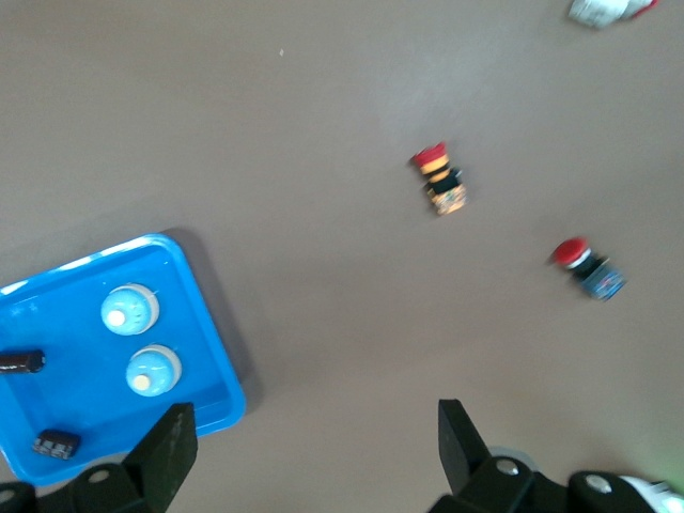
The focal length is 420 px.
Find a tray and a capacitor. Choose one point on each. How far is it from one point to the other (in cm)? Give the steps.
Tray: at (208, 332), depth: about 50.2 cm
Capacitor: at (57, 440), depth: about 53.1 cm
Offset across the image: about 25.4 cm
Depth offset = 53.1 - 50.2 = 2.9 cm
Total distance = sqrt(offset across the image^2 + depth offset^2) = sqrt(25.4^2 + 2.9^2) = 25.6 cm
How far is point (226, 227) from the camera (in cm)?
51.0
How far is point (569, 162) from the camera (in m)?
0.49
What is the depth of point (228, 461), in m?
0.57
